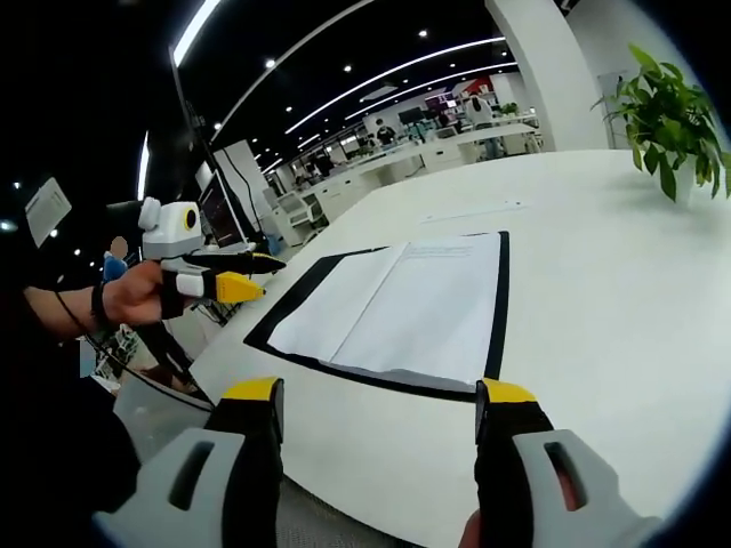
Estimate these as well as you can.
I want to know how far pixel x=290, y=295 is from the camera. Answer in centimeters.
54.9 cm.
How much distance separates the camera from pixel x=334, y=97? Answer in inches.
167.9 in.
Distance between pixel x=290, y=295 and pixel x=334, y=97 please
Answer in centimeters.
560.3 cm.
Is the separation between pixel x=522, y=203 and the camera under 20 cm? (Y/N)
N.
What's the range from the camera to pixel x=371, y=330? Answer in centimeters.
31.6 cm.
